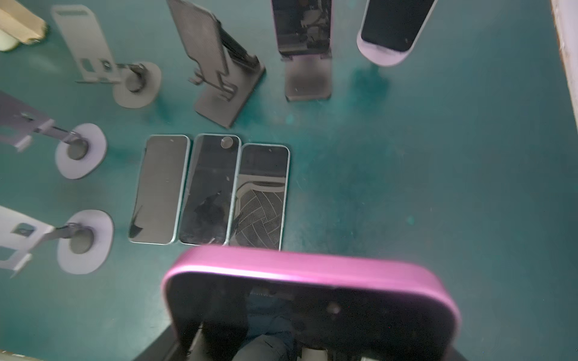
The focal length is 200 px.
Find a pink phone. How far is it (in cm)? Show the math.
Location: (374, 309)
Edge pixels: (164, 296), (458, 311)
Size in pixels = √((458 − 164)² + (311 − 296)²) = 294 px
Real size ≈ 6.9 cm
Depth = focal length × real size / size in pixels = 200 × 6.9 / 294 = 4.7 cm
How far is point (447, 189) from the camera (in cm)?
26.3
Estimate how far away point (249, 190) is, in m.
0.279
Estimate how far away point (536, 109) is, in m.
0.276
